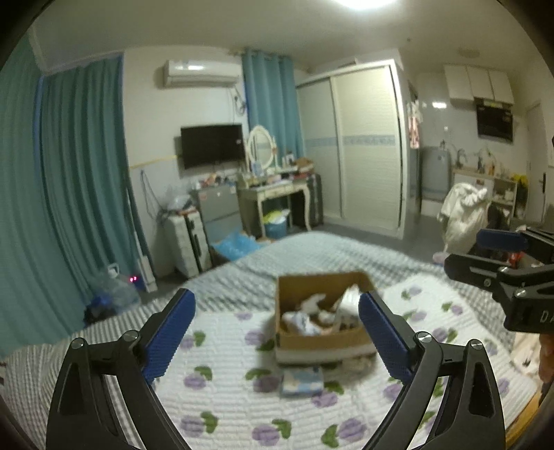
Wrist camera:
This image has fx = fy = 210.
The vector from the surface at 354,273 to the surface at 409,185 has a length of 2.14 m.
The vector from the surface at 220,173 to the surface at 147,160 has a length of 0.81 m.
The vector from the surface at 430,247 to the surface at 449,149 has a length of 1.94 m.
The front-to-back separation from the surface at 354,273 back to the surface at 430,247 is 1.40 m.
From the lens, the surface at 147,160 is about 1.68 m away.
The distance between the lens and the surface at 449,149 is 2.38 m.
